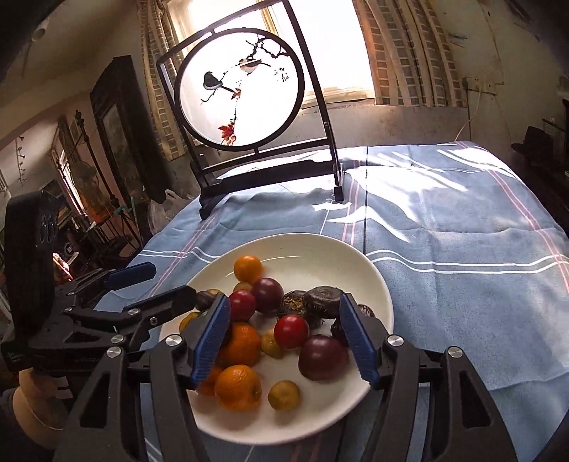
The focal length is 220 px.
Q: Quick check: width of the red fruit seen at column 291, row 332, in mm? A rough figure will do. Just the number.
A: 30
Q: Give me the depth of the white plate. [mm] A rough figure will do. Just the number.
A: 277
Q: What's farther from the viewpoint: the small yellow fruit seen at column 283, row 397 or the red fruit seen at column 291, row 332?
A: red fruit
